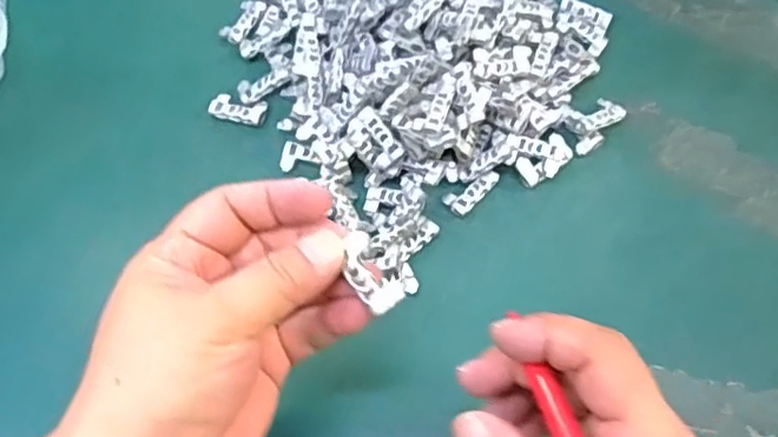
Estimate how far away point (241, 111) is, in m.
0.371
